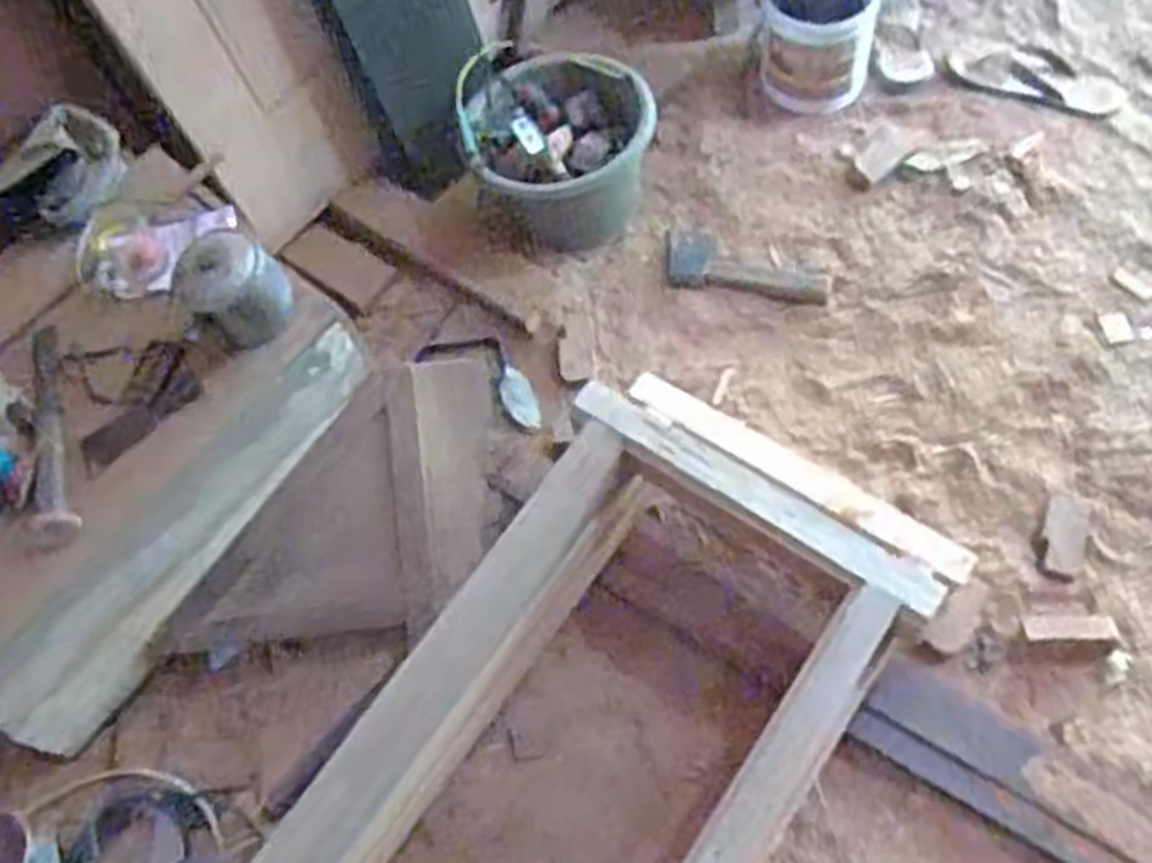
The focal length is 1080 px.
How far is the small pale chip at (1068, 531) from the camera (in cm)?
147.2
